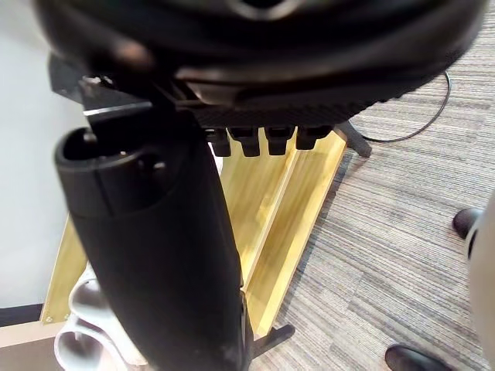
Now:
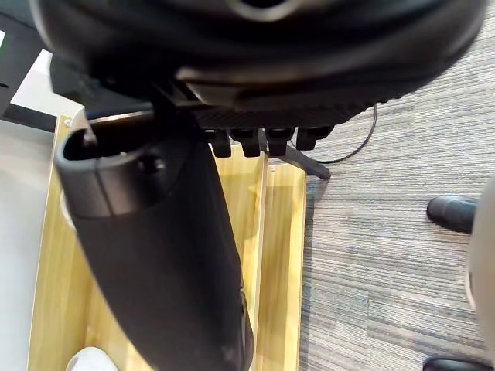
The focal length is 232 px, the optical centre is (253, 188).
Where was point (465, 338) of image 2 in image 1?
[437, 340]
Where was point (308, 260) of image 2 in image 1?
[317, 229]
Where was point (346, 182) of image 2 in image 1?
[383, 166]
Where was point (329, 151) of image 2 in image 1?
[378, 129]
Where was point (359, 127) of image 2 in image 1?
[421, 112]
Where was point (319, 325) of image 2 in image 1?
[307, 286]
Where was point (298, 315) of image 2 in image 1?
[291, 272]
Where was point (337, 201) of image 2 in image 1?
[367, 183]
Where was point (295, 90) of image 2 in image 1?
on the gripper
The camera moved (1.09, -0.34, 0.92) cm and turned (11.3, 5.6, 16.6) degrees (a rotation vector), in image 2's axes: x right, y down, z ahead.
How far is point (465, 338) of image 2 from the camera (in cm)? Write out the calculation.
In image 1: (437, 340)
Lens distortion: too large to triangulate
Estimated depth ≈ 42.7 cm
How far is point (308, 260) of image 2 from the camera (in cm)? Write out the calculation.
In image 1: (317, 229)
Lens distortion: small
Without the rotation = (317, 229) rotated by (-11.3, -5.6, -16.6) degrees = (312, 258)
Parallax in x = 312 - 308 = 4 px, too small to triangulate
Estimated depth ≈ 61.8 cm
